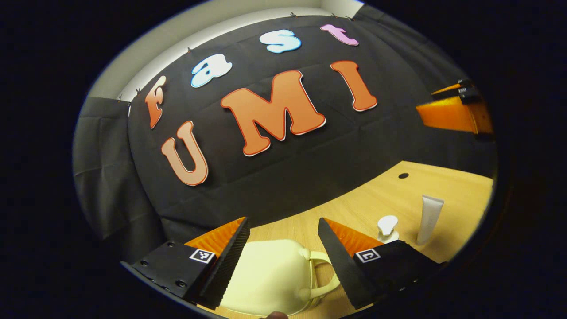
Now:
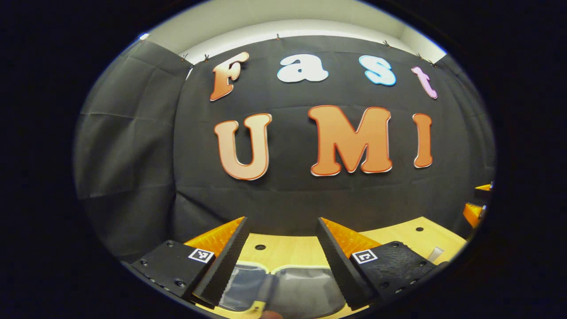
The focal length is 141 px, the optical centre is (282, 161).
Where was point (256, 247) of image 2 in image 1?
hidden
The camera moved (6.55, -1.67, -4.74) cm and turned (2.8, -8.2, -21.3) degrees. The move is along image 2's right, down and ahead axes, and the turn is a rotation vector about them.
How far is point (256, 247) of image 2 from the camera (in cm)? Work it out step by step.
Same point in image 1: hidden, so can't triangulate
Depth by eye ~ 58.3 cm
